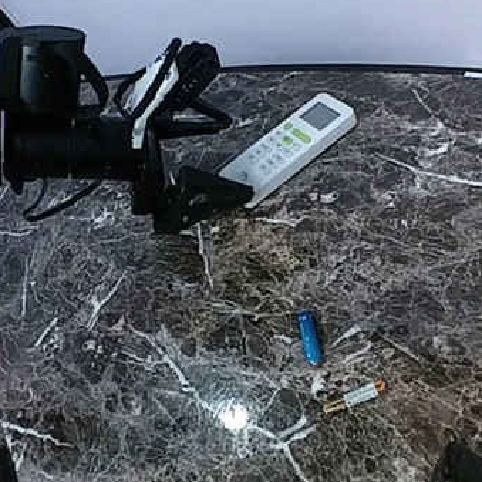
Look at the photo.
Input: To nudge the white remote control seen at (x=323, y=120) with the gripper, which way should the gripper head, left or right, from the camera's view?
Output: right
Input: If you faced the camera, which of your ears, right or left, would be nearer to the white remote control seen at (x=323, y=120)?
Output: left
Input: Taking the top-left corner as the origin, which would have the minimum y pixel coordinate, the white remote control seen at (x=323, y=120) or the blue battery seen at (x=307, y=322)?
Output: the white remote control
